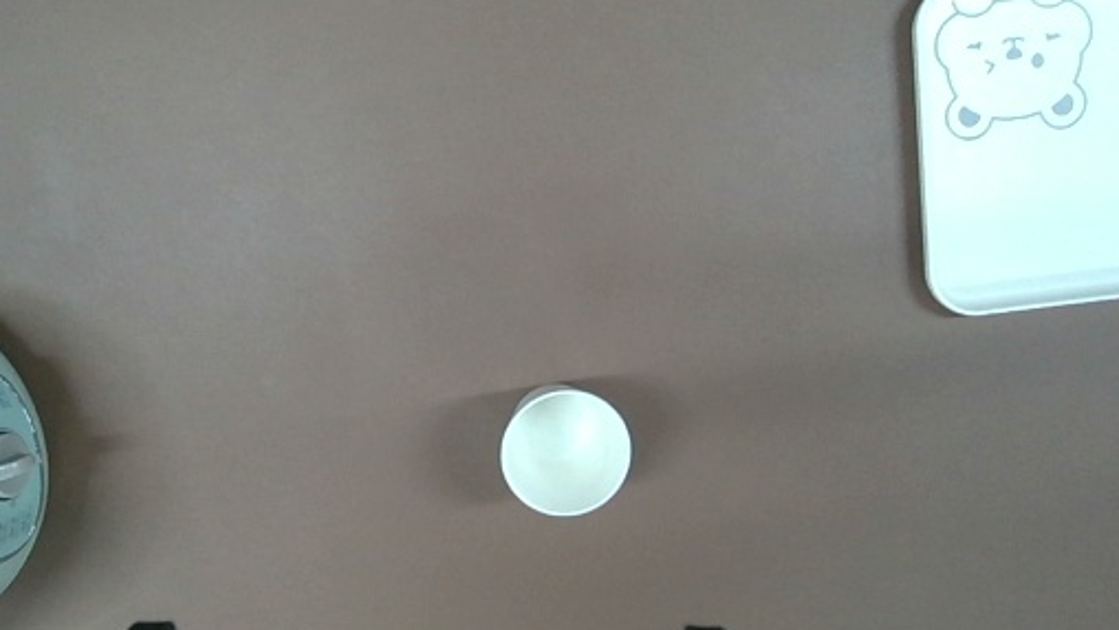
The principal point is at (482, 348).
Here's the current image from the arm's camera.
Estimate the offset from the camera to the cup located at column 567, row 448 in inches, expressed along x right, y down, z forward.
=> (2.1, 2.5, 21.1)
